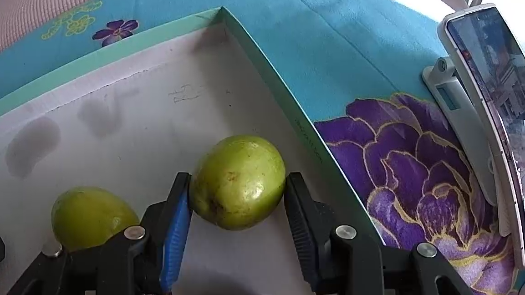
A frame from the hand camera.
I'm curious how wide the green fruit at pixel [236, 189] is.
0.03 m
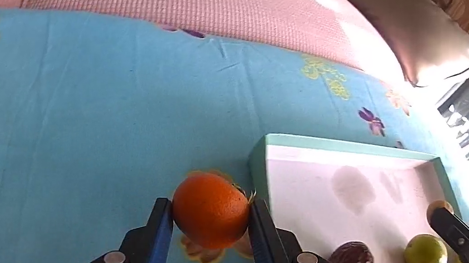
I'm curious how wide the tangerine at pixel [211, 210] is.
0.03 m
